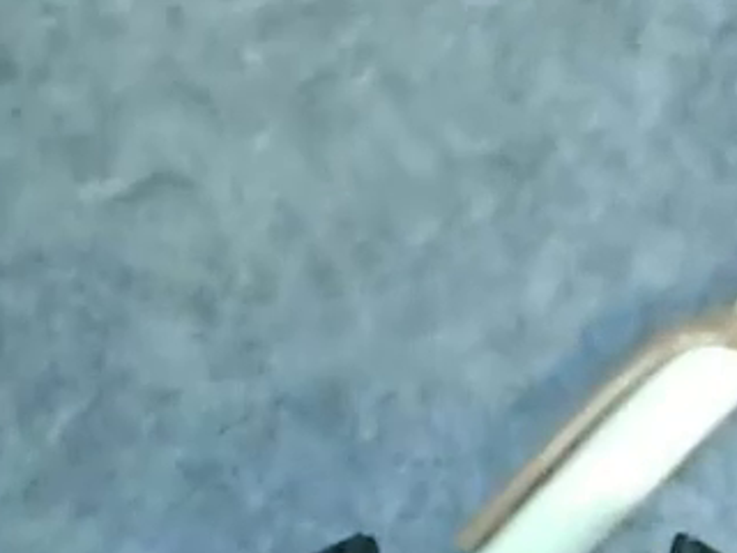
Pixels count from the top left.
Estimate, in the real 3D scene, the distance from the pen located at x=616, y=468 to pixel x=70, y=21.
[A] 199 mm [B] 286 mm [C] 96 mm [D] 138 mm
=> [C]
Is distance camera to the pen located at x=616, y=468 smaller than 70 mm?
[A] No [B] Yes
=> [A]
How far is pixel x=482, y=137 away from pixel x=418, y=213?
=> 13 mm
I want to know how far pixel x=482, y=137 is from the camera.
[A] 136 mm [B] 30 mm [C] 82 mm [D] 50 mm
=> [A]
Assess if pixel x=109, y=190 is at a larger distance from the camera than pixel x=715, y=455.
[A] No [B] Yes
=> [B]
How much distance lies between pixel x=109, y=190 and pixel x=312, y=91, point to point?
[A] 34 mm [B] 49 mm [C] 23 mm
=> [A]
Let me know the depth of pixel x=418, y=213.
[A] 140 mm [B] 200 mm
=> [A]
